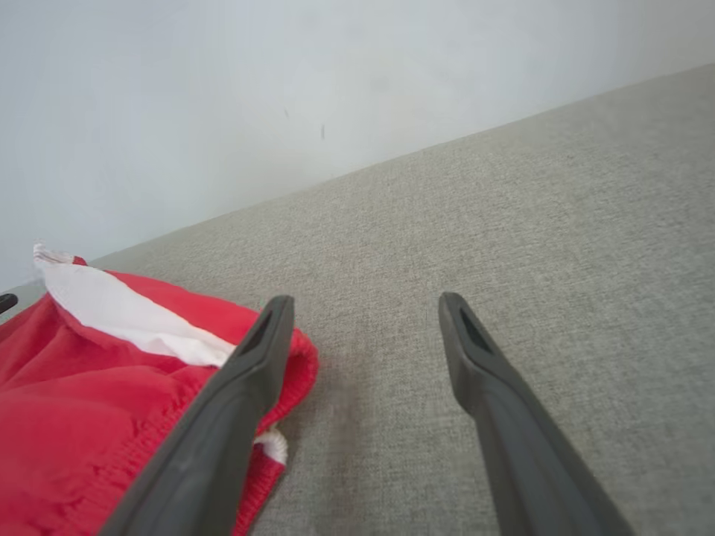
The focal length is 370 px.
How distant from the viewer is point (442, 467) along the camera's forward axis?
0.109 metres

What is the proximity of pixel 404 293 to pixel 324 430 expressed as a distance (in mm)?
71

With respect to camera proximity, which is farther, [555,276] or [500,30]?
[500,30]

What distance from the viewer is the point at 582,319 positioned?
0.128 metres

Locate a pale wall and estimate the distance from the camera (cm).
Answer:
[199, 90], 45.8 cm

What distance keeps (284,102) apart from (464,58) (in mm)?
211

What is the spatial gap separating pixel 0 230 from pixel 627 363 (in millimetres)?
819

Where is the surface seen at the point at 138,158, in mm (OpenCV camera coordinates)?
(-292, -145, 515)

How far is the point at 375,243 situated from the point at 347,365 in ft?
0.270

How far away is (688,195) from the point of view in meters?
0.154

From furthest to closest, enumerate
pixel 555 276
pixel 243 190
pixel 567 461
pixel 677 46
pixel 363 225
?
pixel 243 190, pixel 677 46, pixel 363 225, pixel 555 276, pixel 567 461

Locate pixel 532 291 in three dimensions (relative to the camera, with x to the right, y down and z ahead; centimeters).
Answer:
(7.2, 1.0, 14.6)

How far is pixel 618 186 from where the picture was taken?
0.175 m

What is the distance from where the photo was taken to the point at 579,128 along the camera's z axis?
0.779 feet

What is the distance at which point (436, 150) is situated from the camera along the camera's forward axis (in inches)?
11.49

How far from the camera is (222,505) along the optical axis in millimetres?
62

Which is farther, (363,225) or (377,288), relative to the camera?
(363,225)

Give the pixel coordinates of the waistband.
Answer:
[137, 457]

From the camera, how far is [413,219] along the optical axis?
0.217 m
